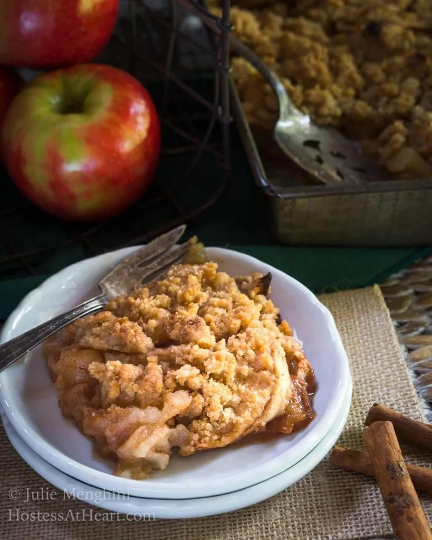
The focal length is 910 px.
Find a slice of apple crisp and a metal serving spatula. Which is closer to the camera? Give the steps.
Slice of apple crisp: pixel (182, 367), depth ~ 38.9 cm
Metal serving spatula: pixel (314, 137), depth ~ 53.2 cm
Comparison: 38.9 < 53.2
Answer: slice of apple crisp
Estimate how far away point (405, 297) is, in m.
0.50
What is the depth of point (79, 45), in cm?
50.4
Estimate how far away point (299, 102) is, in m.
0.54
